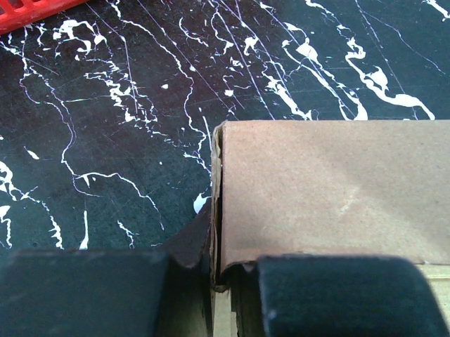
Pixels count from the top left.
**How far sideways must you move the gripper to be aligned with the basket at (17, 13)? I need it in mm.**
Left: 155mm.

**Forward gap along the tool axis between gripper tips and the basket at (17, 13)? I need it in mm.**
Approx. 139mm.

**How long is a straight line from the fingertips to the box at (330, 187)? I need it in mm.**
Approx. 80mm.

